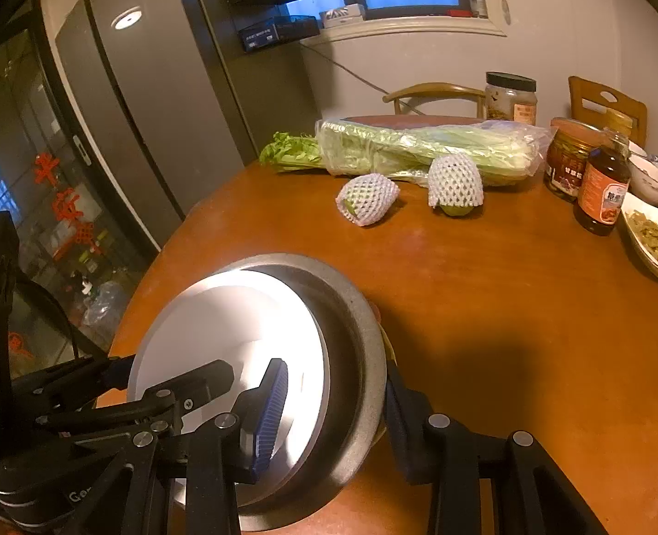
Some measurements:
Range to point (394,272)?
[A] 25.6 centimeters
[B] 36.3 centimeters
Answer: A
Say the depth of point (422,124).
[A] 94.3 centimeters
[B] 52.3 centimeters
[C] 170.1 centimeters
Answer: B
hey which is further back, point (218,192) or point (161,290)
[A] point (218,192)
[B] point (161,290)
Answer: A
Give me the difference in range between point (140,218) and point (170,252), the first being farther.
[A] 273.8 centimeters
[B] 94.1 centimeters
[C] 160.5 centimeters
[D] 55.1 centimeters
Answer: B
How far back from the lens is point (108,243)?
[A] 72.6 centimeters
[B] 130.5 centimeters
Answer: B
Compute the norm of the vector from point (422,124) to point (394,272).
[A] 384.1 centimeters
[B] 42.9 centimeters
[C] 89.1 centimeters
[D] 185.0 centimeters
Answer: B
